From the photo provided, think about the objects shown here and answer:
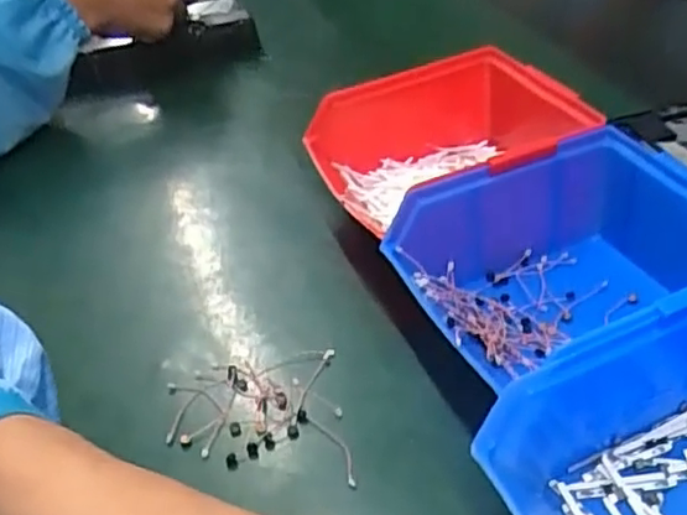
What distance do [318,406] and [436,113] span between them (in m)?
0.212

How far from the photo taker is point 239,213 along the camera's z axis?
48.0 cm

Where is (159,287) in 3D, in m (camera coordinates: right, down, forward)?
(-0.102, 0.017, 0.430)

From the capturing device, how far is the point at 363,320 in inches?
14.99

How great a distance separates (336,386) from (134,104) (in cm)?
35.6

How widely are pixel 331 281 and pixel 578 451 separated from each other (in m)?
0.161

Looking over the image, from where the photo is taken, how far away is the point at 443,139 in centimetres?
48.2

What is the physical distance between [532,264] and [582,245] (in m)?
0.029

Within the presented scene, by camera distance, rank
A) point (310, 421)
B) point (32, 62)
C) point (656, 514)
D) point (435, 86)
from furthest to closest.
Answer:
1. point (32, 62)
2. point (435, 86)
3. point (310, 421)
4. point (656, 514)

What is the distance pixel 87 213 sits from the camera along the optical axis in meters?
0.516

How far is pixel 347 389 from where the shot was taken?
0.346 m

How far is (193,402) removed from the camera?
1.160ft

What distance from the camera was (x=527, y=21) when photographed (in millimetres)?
869

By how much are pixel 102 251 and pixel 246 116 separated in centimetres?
17.2

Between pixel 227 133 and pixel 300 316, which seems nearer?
pixel 300 316

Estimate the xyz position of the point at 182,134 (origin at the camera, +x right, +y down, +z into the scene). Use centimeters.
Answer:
(-11.9, -9.2, 57.7)

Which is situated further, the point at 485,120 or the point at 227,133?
the point at 227,133

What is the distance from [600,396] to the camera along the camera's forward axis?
30.7 cm

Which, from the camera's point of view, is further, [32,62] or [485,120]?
[32,62]

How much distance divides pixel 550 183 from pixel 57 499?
0.267m

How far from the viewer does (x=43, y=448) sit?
22.3cm

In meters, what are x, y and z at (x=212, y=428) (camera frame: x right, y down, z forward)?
(-0.058, 0.077, 0.341)

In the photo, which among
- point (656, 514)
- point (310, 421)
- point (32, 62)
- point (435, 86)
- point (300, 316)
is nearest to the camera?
point (656, 514)
